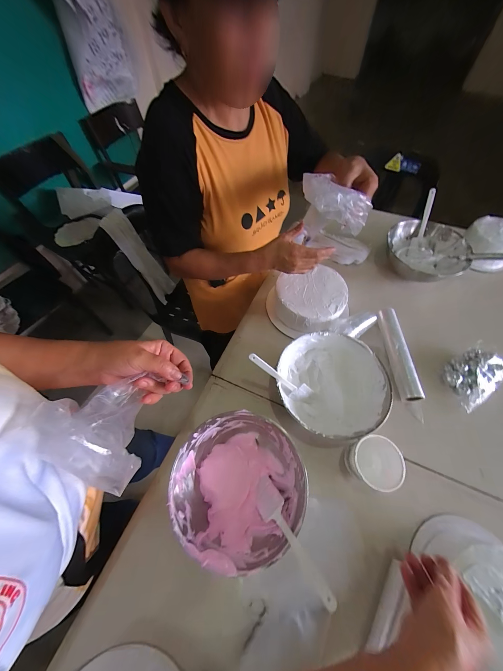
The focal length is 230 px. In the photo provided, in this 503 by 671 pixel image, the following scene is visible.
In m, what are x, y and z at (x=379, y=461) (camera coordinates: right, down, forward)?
(0.268, 0.266, 0.493)

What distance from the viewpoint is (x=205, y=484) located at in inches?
18.58

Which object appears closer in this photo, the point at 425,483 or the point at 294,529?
the point at 294,529

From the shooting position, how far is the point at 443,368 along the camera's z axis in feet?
1.97

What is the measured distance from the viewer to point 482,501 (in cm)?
46.7

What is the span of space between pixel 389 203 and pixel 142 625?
1.67 m

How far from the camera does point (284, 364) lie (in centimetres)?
55.0

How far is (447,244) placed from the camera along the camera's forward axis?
736 mm

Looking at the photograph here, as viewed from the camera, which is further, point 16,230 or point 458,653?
point 16,230

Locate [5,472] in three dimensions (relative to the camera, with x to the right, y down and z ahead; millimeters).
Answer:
(-201, 112, 191)

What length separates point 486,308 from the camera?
2.440 feet

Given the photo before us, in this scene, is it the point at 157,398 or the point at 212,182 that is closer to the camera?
the point at 157,398

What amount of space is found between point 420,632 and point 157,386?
0.40 metres

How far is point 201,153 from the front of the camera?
1.607 feet

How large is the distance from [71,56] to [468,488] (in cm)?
299.8

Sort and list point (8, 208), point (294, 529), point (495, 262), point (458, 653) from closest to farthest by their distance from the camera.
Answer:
point (458, 653) → point (294, 529) → point (495, 262) → point (8, 208)

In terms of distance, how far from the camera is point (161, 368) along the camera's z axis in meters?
0.29

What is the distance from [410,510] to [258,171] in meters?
0.78

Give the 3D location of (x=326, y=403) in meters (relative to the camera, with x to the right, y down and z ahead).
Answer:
(0.174, 0.158, 0.544)

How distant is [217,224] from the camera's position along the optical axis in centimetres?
57.2

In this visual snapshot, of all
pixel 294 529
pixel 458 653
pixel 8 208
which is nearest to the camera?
pixel 458 653

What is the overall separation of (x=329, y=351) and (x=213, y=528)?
0.44m

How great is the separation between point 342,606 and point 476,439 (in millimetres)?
434
